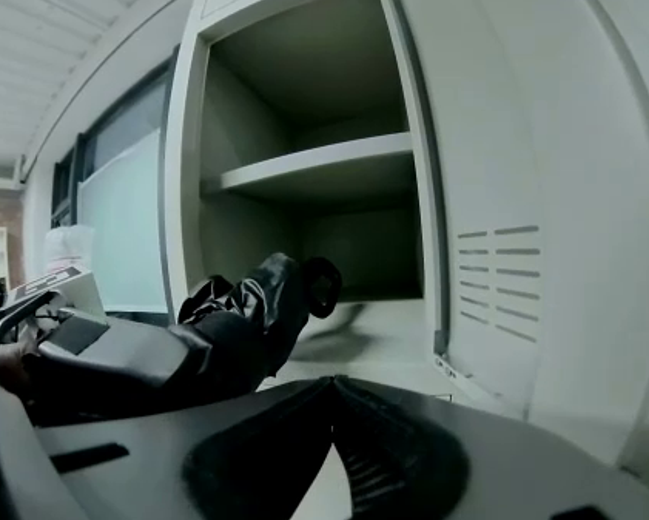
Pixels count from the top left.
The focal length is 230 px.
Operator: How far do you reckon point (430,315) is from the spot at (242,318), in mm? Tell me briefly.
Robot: Roughly 133 millimeters.
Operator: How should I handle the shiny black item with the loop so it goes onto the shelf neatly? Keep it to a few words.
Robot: Hold it firmly, slide in gently
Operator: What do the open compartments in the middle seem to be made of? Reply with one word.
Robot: Metal
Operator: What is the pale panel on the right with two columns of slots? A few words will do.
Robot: An open, vented locker door
